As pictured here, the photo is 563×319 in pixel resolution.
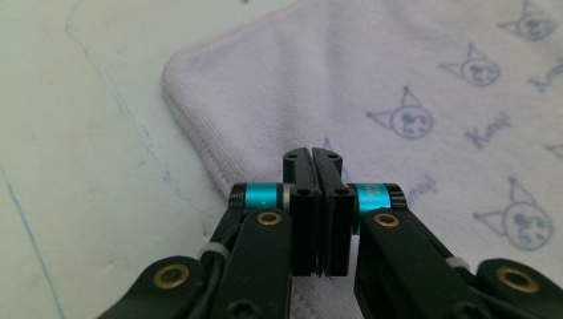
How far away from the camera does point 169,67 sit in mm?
148

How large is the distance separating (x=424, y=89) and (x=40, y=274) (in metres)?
0.18

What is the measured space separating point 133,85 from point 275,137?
0.08 m

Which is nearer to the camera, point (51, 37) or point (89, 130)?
point (89, 130)

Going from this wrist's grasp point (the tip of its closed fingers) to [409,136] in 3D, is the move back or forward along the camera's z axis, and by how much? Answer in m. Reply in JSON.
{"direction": "forward", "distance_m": 0.021}

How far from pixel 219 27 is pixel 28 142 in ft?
0.35

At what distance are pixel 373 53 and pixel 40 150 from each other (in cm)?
16.8

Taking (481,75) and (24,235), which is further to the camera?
(481,75)

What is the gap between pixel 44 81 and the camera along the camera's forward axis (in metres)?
0.14

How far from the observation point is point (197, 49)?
6.06 inches

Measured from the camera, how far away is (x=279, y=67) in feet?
0.49

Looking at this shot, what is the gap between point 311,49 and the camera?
157 mm

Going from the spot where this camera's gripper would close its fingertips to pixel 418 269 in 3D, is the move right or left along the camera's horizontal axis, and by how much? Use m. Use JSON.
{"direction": "right", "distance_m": 0.017}

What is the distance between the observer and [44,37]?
154mm

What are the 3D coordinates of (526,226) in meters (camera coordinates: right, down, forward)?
(0.101, 0.027, 0.117)

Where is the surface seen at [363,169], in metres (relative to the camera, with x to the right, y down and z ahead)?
(0.036, 0.004, 0.126)

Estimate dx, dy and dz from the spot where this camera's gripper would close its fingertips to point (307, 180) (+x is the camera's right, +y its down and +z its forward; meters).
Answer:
(-0.002, -0.001, -0.029)

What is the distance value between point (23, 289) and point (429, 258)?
0.13 m

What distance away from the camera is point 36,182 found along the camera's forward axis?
0.12 metres

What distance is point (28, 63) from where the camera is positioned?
0.479 ft

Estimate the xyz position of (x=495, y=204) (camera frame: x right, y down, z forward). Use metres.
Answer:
(0.091, 0.019, 0.121)

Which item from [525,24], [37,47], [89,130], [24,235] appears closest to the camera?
[24,235]

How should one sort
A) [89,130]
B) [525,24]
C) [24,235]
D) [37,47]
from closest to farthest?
[24,235]
[89,130]
[37,47]
[525,24]

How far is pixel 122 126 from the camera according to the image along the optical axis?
0.431ft

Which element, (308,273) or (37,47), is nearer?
(308,273)

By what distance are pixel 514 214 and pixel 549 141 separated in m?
0.05

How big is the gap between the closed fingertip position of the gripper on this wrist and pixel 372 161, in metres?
0.04
